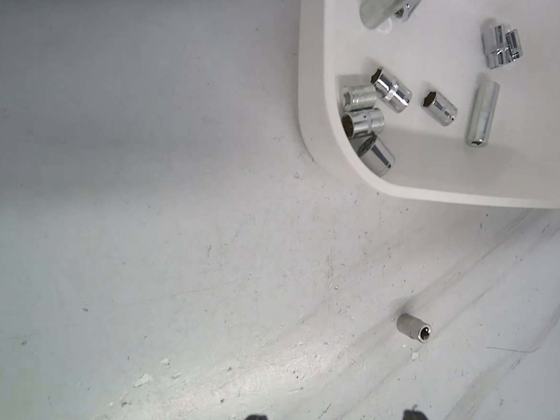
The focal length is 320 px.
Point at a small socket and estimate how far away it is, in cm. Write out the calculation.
Pixel: (438, 106)
Edges: (426, 96), (453, 120)
Span in pixels = √((453 - 426)² + (120 - 96)²) = 36 px
Actual span ≈ 2.9 cm
Distance = focal length · actual span / span in pixels = 320 · 2.9 / 36 = 25.8 cm
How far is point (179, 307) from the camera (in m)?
0.188
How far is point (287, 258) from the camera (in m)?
0.217
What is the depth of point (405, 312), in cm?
27.4
